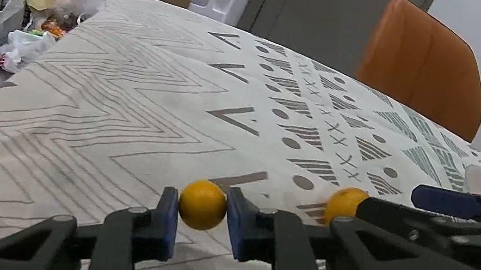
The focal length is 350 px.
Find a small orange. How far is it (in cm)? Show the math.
Position in the image: (201, 198)
Edges: (202, 179), (202, 230)
Size in the image = 230 − 179 = 51 px
Actual size ≈ 2.1 cm
Depth = focal length × actual size ÷ size in the image = 350 × 2.1 ÷ 51 = 14.4 cm
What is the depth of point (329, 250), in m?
0.09
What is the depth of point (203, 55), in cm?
37.1
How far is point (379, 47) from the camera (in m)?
0.65
